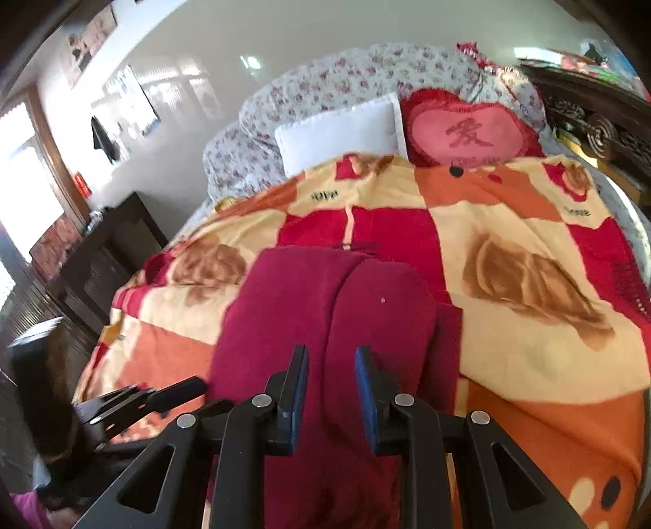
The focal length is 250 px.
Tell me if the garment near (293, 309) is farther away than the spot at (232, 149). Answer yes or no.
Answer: no
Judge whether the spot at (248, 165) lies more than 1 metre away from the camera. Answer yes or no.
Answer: no
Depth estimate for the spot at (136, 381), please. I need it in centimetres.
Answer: 32.0 centimetres
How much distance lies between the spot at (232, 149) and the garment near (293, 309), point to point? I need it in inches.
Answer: 35.8 inches
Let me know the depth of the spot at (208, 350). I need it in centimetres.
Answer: 28.8 centimetres
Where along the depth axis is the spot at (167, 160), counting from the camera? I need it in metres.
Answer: 1.167 metres
